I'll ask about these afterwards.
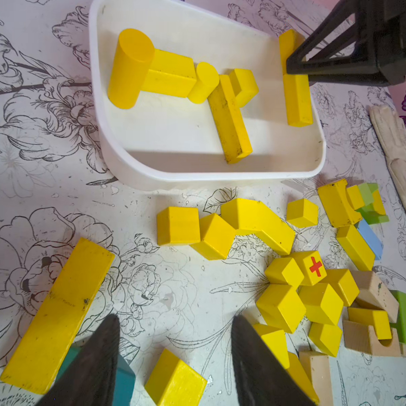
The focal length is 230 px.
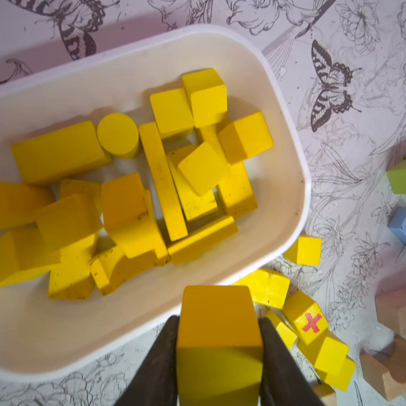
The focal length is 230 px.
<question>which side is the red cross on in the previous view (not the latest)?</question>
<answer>right</answer>
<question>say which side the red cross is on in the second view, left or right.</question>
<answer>right</answer>
